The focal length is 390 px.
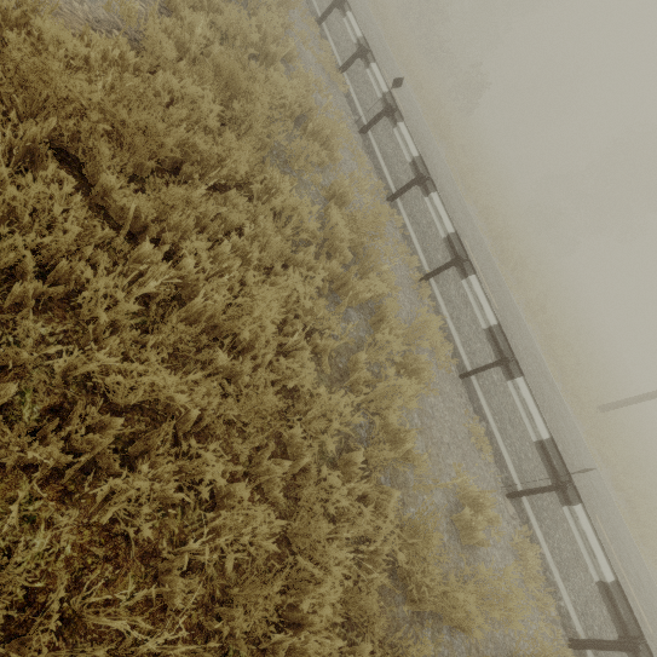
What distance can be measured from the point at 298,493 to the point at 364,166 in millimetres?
6887

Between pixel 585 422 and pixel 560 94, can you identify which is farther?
pixel 560 94

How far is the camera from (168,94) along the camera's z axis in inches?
168

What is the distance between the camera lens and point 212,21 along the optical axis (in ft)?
20.5

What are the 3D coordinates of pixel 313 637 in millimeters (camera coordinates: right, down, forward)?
(-102, 2115, 2709)

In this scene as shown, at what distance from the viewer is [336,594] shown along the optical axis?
109 inches

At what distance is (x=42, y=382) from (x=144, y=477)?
910mm

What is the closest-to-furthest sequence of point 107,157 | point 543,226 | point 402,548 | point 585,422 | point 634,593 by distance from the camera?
point 107,157 → point 402,548 → point 634,593 → point 585,422 → point 543,226

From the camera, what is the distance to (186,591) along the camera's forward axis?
93.2 inches

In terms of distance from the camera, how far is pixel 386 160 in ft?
29.9

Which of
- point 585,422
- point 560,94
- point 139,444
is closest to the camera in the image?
point 139,444

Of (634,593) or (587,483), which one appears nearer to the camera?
(634,593)

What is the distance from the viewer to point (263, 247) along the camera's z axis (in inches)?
170

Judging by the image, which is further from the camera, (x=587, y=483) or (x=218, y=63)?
(x=587, y=483)

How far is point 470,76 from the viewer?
2888 cm

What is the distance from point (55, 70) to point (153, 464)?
2.75 meters

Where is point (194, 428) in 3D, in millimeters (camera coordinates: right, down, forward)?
(-1038, 772, 2988)

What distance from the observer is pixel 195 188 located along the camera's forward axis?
13.5 feet

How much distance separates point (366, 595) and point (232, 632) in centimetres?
118

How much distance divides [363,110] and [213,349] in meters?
8.47

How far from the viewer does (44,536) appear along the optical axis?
2118mm

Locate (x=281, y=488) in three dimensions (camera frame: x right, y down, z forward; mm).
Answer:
(-380, 1275, 3125)
